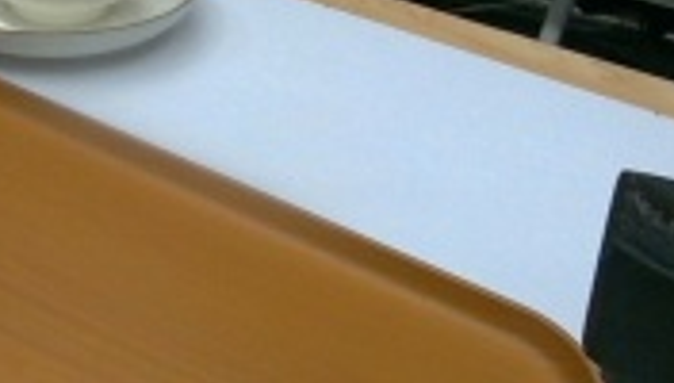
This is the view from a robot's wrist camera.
- i need the depth for the surface at <381, 158>
(in mm)
- ~408 millimeters
- How far away from the viewer does the surface at <664, 247> sit in mm?
- ~88 millimeters
- How far is the surface at <266, 51> from where the picture was taken in mm?
- ~481 millimeters
- The surface at <346, 67>: less than 600 millimeters from camera? Yes or no?
- yes
- Which is nearer to us in this shot, the surface at <308, 124> or the surface at <132, 158>?
- the surface at <132, 158>
- distance camera the surface at <457, 189>
(in mm)
- ~398 millimeters
